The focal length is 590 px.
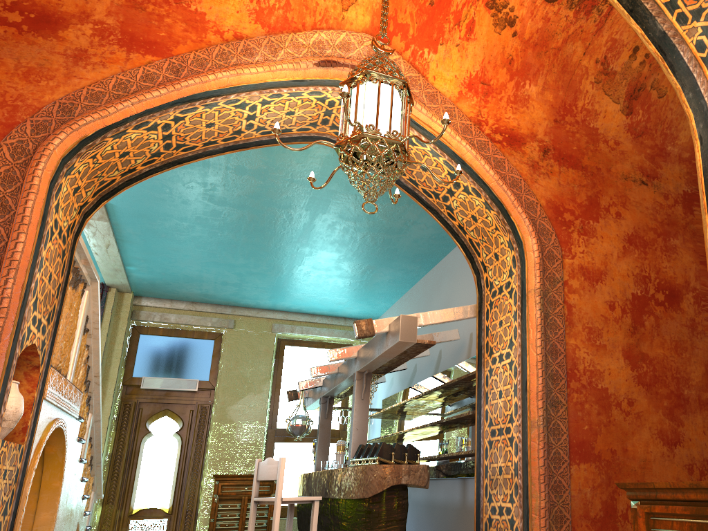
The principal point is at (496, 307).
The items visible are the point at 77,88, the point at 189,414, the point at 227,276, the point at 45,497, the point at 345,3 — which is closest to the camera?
the point at 77,88

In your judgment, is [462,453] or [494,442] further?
[462,453]

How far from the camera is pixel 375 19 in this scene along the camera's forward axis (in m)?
4.96

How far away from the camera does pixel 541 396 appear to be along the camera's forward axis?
16.2 ft

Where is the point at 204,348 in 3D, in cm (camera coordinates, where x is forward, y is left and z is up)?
(1124, 555, -77)

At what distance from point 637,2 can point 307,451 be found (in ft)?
33.7

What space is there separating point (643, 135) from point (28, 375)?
5.79 m

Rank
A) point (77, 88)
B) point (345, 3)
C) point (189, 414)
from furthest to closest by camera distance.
point (189, 414), point (345, 3), point (77, 88)

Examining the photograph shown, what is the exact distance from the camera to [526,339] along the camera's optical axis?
518 cm

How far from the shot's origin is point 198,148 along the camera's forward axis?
520cm

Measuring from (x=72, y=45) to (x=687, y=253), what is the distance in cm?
560

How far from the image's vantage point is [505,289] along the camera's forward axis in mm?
5692

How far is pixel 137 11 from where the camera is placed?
433cm

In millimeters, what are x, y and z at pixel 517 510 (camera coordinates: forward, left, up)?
(4941, -210, -1702)

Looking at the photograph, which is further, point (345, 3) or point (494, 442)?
point (494, 442)

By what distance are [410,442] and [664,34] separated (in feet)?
24.0

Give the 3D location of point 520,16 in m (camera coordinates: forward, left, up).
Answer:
(5.32, -0.18, 2.63)

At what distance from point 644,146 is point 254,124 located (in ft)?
12.8

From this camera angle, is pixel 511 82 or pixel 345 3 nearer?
pixel 345 3

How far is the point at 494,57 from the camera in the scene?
5.43 metres

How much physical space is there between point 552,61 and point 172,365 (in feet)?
29.7

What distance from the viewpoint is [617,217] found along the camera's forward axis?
595 cm

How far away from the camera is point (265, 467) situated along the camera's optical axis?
19.3 ft
